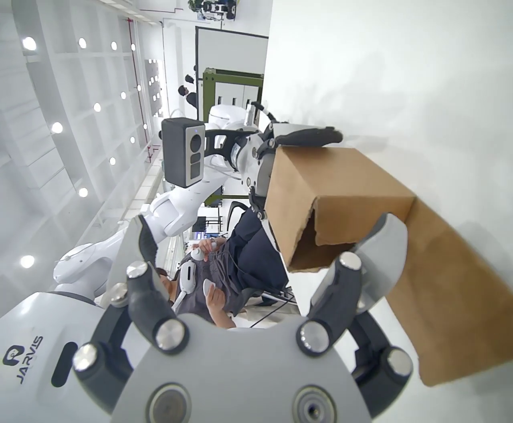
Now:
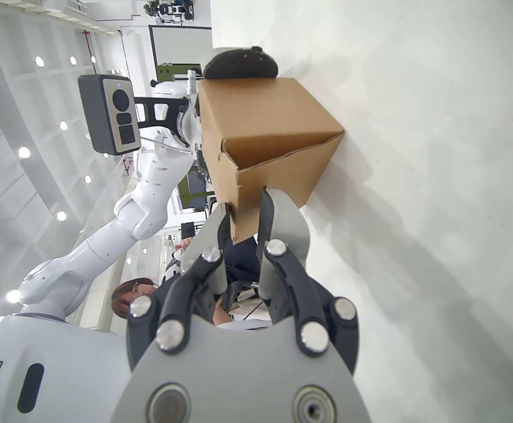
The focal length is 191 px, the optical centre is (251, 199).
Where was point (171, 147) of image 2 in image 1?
[217, 167]
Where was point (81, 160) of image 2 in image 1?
[108, 142]
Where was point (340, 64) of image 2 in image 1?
[406, 155]
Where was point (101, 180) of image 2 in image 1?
[124, 164]
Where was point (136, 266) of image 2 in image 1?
hidden
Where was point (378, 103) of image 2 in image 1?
[434, 202]
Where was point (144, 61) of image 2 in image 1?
[180, 54]
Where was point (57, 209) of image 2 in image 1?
[80, 185]
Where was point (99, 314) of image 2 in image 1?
hidden
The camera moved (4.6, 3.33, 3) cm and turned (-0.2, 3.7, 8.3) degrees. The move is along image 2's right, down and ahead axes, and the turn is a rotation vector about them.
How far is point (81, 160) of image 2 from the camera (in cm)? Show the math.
Match in image 1: (108, 142)
Lens distortion: too large to triangulate
Estimated depth ≈ 473.2 cm
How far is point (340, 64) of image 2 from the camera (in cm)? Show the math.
Match in image 1: (406, 155)
Lens distortion: too large to triangulate
Estimated depth ≈ 11.1 cm
